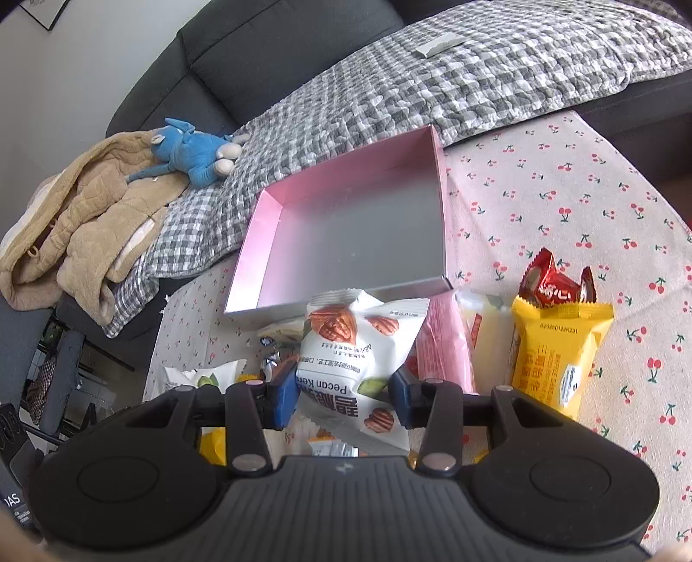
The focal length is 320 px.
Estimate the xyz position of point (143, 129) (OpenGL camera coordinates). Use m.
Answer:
(-0.707, 0.581, -0.870)

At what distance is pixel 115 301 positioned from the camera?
2.459ft

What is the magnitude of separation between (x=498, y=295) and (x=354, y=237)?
0.578 feet

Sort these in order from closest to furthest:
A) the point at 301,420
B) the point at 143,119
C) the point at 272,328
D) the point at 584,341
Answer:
the point at 584,341 < the point at 301,420 < the point at 272,328 < the point at 143,119

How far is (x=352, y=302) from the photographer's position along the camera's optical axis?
137mm

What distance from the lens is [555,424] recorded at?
2.50 inches

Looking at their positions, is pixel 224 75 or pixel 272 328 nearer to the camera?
pixel 272 328

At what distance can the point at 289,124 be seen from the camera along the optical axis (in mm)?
595

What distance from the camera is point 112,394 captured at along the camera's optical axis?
1.732 m

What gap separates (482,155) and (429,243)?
0.476 feet

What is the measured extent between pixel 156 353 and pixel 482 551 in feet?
2.117

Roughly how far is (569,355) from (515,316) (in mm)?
53

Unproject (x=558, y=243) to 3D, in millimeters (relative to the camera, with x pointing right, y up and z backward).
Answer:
(185, 44, -230)

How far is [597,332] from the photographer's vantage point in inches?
5.92

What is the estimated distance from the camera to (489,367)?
0.204 metres

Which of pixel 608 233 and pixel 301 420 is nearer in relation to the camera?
pixel 608 233

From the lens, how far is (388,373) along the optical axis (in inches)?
4.82

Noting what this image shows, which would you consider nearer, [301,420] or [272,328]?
[301,420]

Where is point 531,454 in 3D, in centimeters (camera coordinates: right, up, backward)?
(3.9, -3.3, -5.2)

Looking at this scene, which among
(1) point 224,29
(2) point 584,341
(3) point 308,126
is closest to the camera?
(2) point 584,341

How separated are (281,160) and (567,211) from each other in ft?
1.355

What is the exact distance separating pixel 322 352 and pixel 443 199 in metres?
0.198

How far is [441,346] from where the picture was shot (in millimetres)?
205
